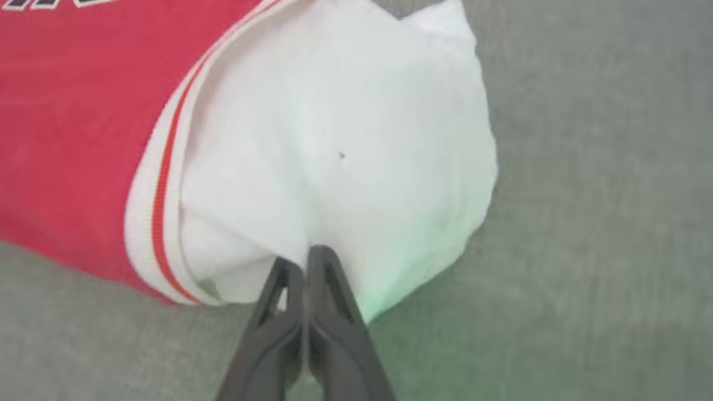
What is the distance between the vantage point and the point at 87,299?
0.476ft

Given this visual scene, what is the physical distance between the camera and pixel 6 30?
6.19 inches

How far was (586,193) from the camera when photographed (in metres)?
0.16

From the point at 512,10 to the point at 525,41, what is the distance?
0.055 ft

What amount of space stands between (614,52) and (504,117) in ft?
0.18

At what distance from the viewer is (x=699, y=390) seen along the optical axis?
0.14 m

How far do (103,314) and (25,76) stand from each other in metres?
0.10

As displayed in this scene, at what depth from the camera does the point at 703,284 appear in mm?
151

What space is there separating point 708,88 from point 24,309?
27.8cm

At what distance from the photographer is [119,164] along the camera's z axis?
123 millimetres

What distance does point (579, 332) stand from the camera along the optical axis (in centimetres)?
14.6

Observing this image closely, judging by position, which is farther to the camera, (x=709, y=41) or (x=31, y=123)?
(x=709, y=41)

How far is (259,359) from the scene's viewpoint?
0.224 feet

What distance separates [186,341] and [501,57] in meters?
0.16

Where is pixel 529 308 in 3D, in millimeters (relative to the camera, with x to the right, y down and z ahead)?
(56, 35, 148)

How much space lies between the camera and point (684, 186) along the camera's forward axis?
0.530 feet

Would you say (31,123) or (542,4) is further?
(542,4)

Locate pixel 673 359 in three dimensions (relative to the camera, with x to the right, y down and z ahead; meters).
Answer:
(0.098, 0.049, 0.144)

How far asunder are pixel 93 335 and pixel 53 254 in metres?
0.03

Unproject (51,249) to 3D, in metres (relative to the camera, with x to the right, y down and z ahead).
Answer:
(-0.103, 0.017, 0.129)
